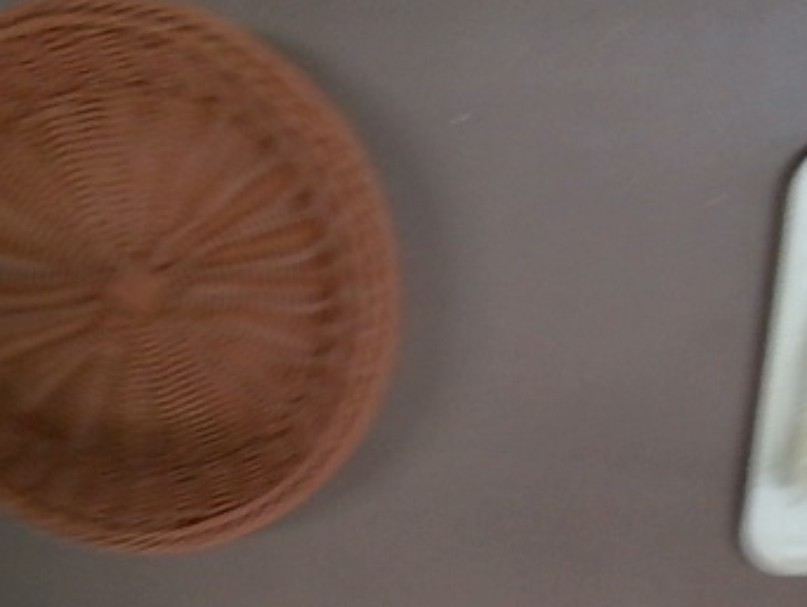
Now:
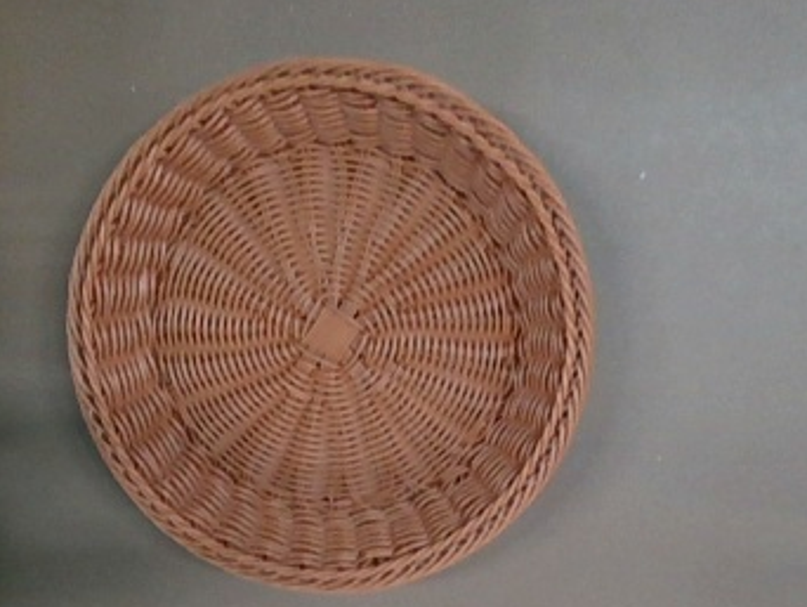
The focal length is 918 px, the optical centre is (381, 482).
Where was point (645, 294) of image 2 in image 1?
[465, 246]
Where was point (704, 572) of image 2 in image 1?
[531, 527]
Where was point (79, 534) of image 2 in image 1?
out of view
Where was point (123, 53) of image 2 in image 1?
out of view
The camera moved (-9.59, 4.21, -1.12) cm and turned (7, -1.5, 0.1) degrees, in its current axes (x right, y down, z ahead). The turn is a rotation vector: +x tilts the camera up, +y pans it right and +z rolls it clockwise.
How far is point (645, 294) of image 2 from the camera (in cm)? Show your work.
Match in image 1: (465, 246)
Lens distortion: small
Without the rotation = (465, 246) rotated by (-7, 1.5, -0.1) degrees = (487, 362)
Parallax in x = 487 - 645 = -158 px
Pixels from centre = 487 - 381 = 106 px
Depth = (focal length * move right - pixels from centre * move ahead) / parallax = (918 * (-9.59) - 106 * (-1.12)) / (-158) = (-8803.62 - (-118.72)) / (-158) = -8684.9 / (-158) = 55.0 cm
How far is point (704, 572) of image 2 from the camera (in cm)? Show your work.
Match in image 1: (531, 527)
Lens distortion: small
Without the rotation = (531, 527) rotated by (-7, 1.5, -0.1) degrees = (558, 641)
Parallax in x = 558 - 704 = -146 px
Pixels from centre = 558 - 381 = 177 px
Depth = (focal length * move right - pixels from centre * move ahead) / parallax = (918 * (-9.59) - 177 * (-1.12)) / (-146) = (-8803.62 - (-198.24)) / (-146) = -8605.38 / (-146) = 58.9 cm
